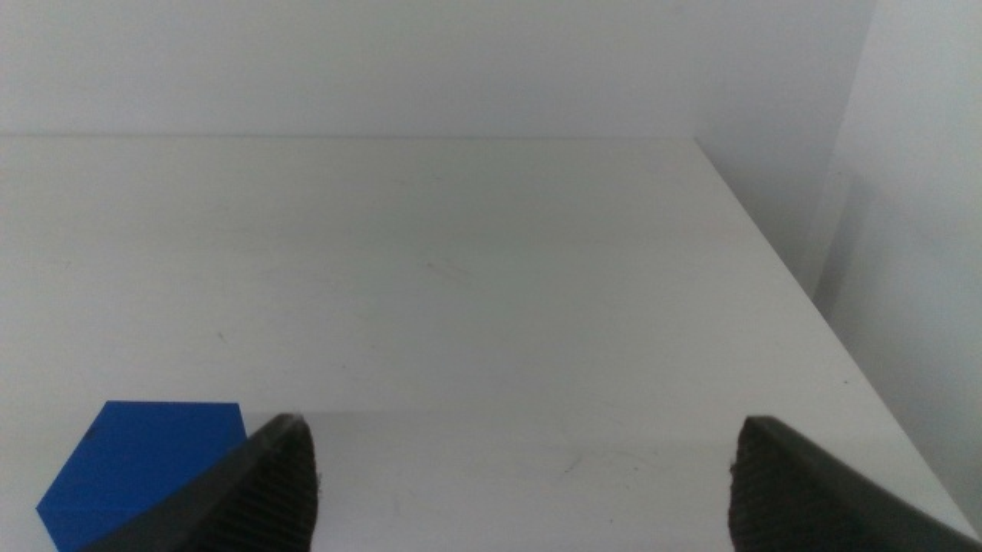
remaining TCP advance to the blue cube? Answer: The approach-axis offset between the TCP and the blue cube is 11.2 centimetres.
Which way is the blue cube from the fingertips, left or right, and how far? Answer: The left/right gap between the gripper fingers and the blue cube measures 12.9 centimetres left.
